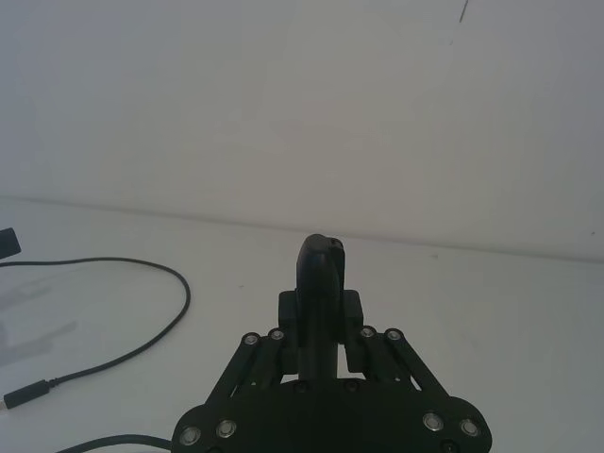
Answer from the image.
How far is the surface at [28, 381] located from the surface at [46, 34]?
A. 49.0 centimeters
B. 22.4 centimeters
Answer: A
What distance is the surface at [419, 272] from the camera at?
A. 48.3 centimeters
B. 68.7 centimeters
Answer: A
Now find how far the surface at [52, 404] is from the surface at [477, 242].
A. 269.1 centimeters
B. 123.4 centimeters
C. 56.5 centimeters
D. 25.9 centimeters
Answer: C
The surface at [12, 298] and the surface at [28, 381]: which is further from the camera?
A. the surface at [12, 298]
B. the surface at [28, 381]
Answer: A
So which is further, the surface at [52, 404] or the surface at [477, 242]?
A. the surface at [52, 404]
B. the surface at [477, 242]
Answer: B
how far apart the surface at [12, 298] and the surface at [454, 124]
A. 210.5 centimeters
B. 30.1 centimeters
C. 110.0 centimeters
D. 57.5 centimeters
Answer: D
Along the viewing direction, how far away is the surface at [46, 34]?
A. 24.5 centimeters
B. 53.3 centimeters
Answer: B
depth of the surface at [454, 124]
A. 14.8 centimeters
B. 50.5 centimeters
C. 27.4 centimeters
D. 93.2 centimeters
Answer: B
